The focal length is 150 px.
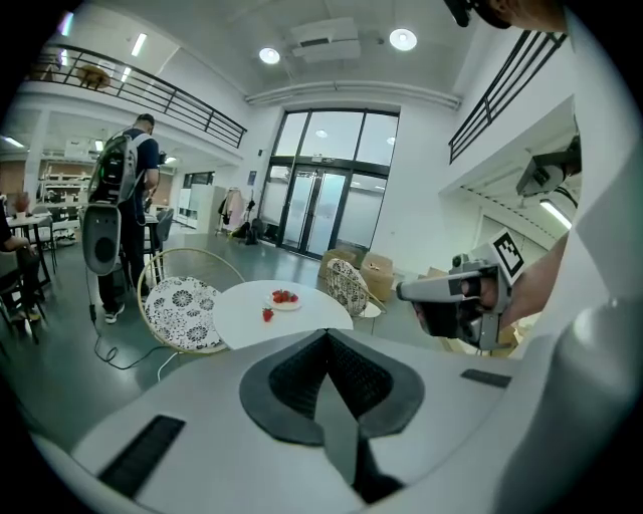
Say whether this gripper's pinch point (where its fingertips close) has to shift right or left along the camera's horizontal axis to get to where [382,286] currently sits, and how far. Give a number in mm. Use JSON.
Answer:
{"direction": "right", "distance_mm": 981}

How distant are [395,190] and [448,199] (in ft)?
4.110

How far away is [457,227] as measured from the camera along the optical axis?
2.725m

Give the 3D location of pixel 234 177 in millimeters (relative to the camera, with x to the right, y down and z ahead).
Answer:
(-2868, -2558, 4213)

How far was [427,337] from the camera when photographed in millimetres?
1596

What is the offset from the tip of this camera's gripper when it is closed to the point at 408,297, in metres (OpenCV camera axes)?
(0.100, 0.000, 0.063)

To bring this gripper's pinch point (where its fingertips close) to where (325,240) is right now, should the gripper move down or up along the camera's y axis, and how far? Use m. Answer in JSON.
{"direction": "up", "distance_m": 0.458}

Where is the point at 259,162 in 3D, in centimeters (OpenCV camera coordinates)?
(-189.4, -281.6, 394.9)

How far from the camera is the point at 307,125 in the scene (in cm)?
371.1

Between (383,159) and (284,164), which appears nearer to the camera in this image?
(383,159)

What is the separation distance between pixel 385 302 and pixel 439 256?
1.819m

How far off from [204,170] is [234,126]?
5.917 feet

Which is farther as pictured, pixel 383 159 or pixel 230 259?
pixel 383 159

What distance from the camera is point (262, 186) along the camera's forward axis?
4263 mm

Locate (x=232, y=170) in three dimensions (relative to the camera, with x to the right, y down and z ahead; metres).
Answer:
(-2.990, -2.842, 4.213)

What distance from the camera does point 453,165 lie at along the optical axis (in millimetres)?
2036

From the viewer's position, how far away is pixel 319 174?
380.9 cm

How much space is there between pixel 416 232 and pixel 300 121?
4583 mm

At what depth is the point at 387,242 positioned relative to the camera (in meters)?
3.286

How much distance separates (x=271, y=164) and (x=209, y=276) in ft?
12.596

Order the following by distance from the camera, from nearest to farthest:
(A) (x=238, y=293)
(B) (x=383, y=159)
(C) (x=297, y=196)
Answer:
(A) (x=238, y=293) → (B) (x=383, y=159) → (C) (x=297, y=196)

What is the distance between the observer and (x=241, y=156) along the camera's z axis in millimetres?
3984

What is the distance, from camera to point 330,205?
386.1cm

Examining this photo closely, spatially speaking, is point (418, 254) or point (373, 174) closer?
point (418, 254)

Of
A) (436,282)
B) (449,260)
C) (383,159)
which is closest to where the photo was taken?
(436,282)

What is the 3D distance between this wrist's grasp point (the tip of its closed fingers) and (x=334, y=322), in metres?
0.447

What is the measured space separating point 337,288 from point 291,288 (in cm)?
37.6
